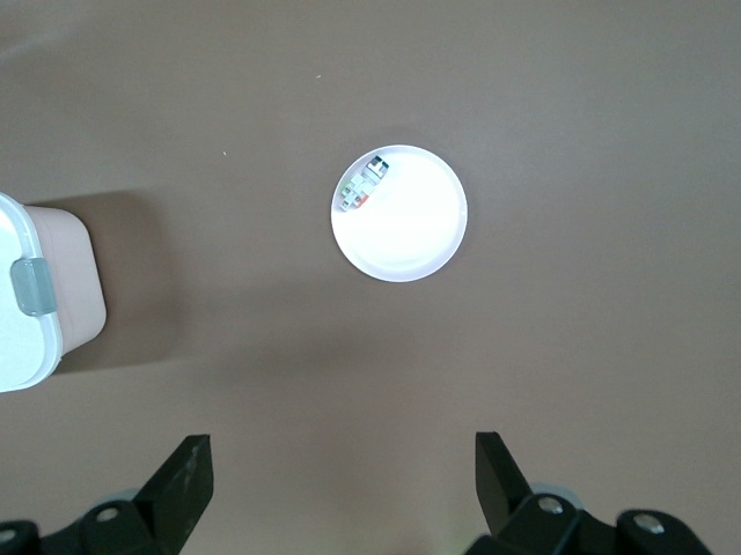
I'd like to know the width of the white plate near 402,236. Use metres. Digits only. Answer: 0.185
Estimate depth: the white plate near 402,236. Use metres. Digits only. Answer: 0.625
